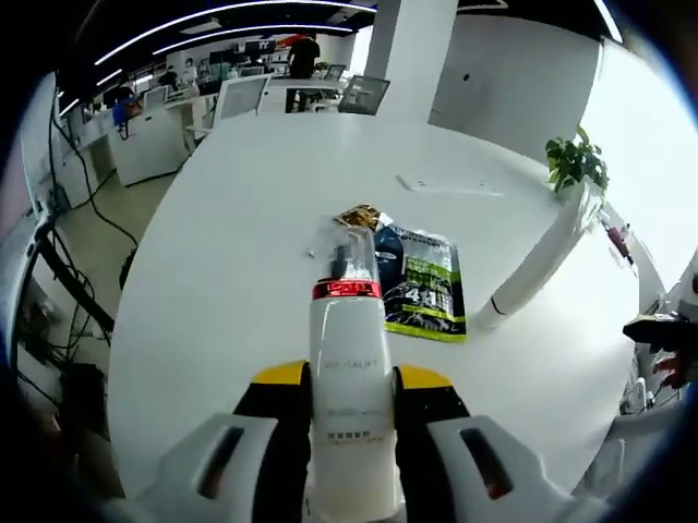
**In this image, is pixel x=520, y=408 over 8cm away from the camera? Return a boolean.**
true

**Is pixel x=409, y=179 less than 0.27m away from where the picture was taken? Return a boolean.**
false

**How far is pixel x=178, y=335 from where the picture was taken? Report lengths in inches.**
6.5in

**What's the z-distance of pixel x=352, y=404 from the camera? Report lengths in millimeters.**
83mm

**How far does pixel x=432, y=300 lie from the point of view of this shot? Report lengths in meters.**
0.232m

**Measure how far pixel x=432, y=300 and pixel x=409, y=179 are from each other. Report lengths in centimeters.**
27.7cm

